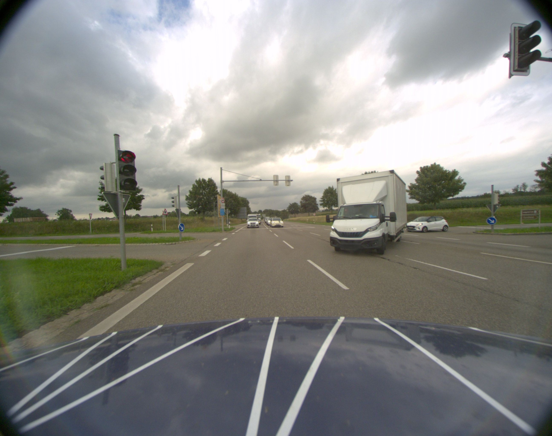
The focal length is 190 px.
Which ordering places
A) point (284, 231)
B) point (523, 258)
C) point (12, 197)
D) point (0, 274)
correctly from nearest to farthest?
point (0, 274) < point (523, 258) < point (284, 231) < point (12, 197)

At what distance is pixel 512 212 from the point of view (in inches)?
1067

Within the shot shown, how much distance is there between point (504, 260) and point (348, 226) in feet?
17.7

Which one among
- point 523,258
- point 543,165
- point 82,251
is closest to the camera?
point 523,258

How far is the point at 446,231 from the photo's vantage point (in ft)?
61.3

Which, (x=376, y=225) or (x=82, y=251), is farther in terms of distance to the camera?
(x=82, y=251)

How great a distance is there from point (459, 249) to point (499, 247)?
216cm

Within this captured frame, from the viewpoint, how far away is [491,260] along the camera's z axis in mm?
6918

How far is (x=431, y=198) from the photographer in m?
36.2

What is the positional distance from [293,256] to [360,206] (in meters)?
3.93

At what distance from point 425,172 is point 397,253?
132ft

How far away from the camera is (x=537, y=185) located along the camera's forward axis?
107 feet

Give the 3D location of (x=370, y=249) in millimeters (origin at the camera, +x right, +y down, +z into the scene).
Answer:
(3611, 1139, 7487)

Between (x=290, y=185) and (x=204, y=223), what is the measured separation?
2715 centimetres

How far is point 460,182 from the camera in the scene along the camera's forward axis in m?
35.6

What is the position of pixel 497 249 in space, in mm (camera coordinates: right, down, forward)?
(10364, 1383, 9131)

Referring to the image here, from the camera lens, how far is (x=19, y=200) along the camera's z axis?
1045 inches

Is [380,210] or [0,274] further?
[380,210]

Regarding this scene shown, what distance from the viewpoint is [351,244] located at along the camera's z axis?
786cm

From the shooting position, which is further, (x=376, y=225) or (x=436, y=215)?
(x=436, y=215)

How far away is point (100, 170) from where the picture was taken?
17.5ft

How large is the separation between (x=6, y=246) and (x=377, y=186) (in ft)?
75.7

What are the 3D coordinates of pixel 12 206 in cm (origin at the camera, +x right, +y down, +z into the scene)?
(-3703, -190, 2717)
